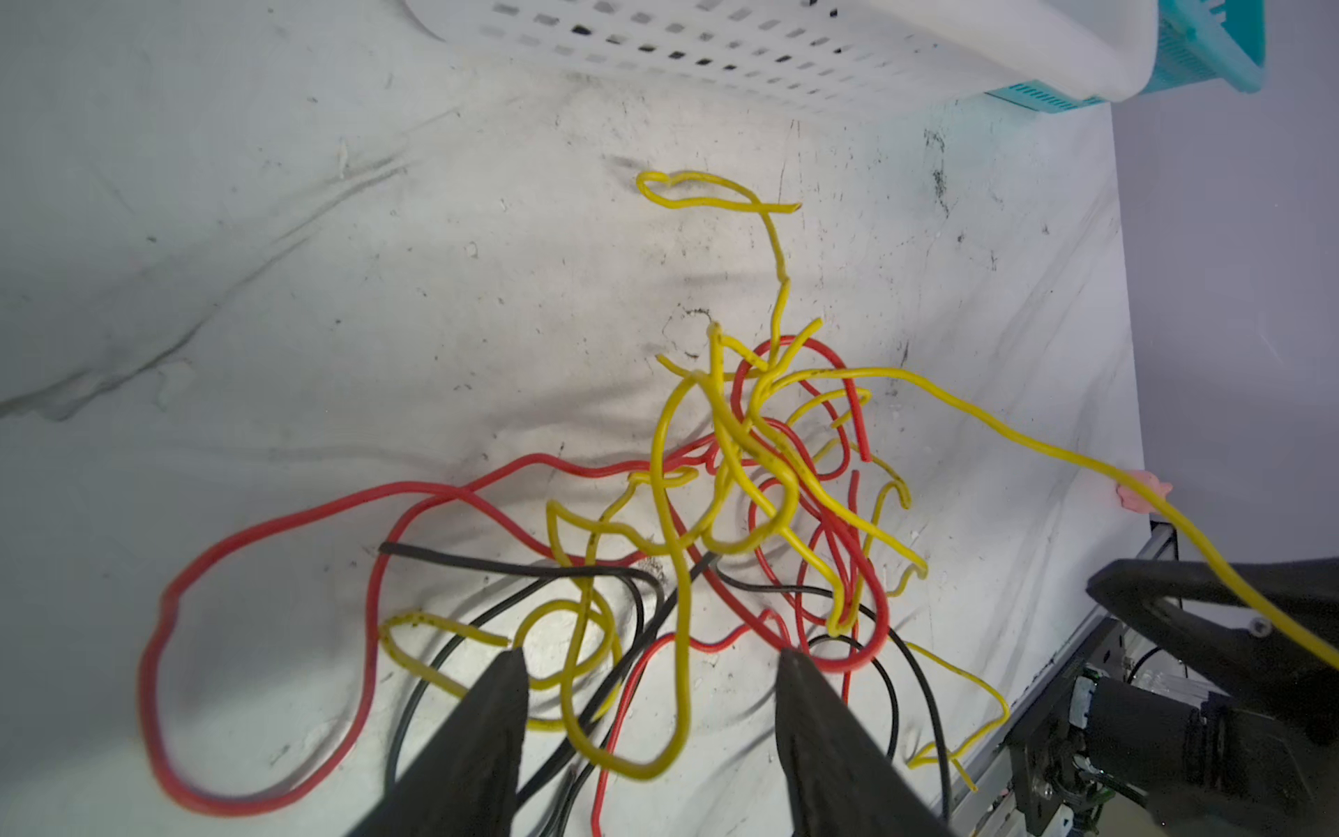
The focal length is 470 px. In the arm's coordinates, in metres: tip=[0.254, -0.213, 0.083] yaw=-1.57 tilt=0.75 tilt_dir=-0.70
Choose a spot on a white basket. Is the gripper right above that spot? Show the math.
White basket: pixel (881, 56)
Going straight down, the gripper lands at: (544, 597)
Gap right in the picture ≈ 0.084 m
Gap up in the picture ≈ 0.160 m
Picture right, in the arm's axes = (cos(yaw), sin(yaw)) = (cos(-1.57), sin(-1.57)) = (0.001, -1.000)
Picture up, in the arm's axes = (-sin(yaw), cos(yaw)) = (1.000, 0.001)
Move = gap right × picture right + gap up × picture up = 0.084 × (0.001, -1.000) + 0.160 × (1.000, 0.001) = (0.160, -0.084) m
Goal = tip + move = (0.254, -0.213) + (0.160, -0.084) = (0.414, -0.297) m
Distance to move = √(0.160² + (-0.084)²) = 0.181 m
Lined up (within 0.02 m)? 0.181 ≥ 0.02, so no
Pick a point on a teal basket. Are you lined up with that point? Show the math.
Teal basket: pixel (1211, 33)
Going straight down, the gripper lands at: (544, 597)
Gap right in the picture ≈ 0.267 m
Gap up in the picture ≈ 0.217 m
Picture right, in the arm's axes = (cos(yaw), sin(yaw)) = (cos(-1.57), sin(-1.57)) = (0.001, -1.000)
Picture up, in the arm's axes = (-sin(yaw), cos(yaw)) = (1.000, 0.001)
Move = gap right × picture right + gap up × picture up = 0.267 × (0.001, -1.000) + 0.217 × (1.000, 0.001) = (0.217, -0.267) m
Goal = tip + move = (0.254, -0.213) + (0.217, -0.267) = (0.471, -0.480) m
Distance to move = √(0.217² + (-0.267)²) = 0.344 m
Lined up (within 0.02 m)? 0.344 ≥ 0.02, so no
